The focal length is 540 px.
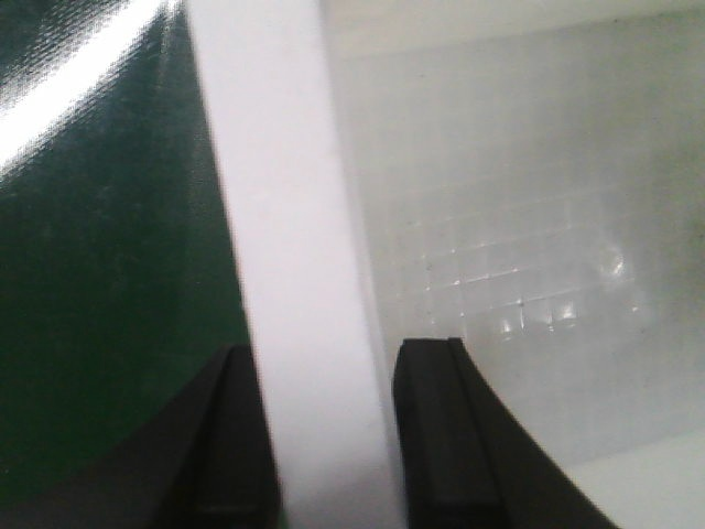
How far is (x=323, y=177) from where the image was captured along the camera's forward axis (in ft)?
0.301

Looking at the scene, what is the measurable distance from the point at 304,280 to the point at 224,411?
2.5 cm

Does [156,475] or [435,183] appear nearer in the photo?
[156,475]

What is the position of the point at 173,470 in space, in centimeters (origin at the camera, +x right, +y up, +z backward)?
(-2.1, -2.9, -6.9)

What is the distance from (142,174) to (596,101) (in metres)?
0.258

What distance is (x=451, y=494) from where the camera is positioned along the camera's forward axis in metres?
0.069

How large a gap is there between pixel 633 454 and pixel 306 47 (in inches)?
12.84

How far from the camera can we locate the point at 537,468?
0.074 metres

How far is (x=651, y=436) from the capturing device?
0.319 m

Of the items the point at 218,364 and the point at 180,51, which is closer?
the point at 218,364

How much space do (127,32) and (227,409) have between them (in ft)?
0.915

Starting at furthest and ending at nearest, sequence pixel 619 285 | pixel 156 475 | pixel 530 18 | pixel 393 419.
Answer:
pixel 619 285 > pixel 530 18 > pixel 393 419 > pixel 156 475

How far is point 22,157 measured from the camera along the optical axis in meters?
0.296

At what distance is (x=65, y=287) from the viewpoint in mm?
299

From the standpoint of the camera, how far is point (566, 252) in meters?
0.309

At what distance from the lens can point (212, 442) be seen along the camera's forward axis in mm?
82

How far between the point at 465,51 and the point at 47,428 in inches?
12.22

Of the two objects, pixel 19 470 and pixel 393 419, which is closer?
pixel 393 419

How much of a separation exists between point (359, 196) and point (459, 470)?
233 mm

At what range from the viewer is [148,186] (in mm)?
304

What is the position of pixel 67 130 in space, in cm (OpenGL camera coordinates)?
(-15.1, 6.1, -30.5)

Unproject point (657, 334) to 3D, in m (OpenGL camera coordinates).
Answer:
(0.185, -0.055, -0.319)

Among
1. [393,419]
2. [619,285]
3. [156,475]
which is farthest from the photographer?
[619,285]
